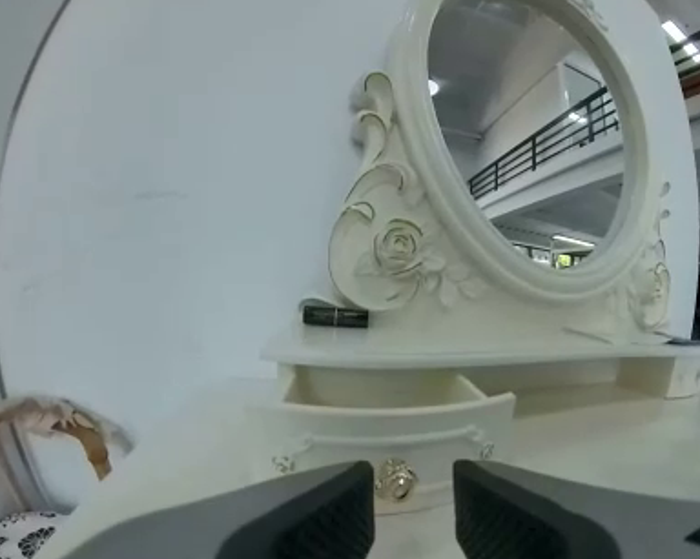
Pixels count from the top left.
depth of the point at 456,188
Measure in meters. About 0.32 meters.
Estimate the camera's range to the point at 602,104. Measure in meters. Approximately 2.24 meters.
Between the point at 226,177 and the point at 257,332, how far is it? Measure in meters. Around 0.20 meters.
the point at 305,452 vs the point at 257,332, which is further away I'd go with the point at 257,332.
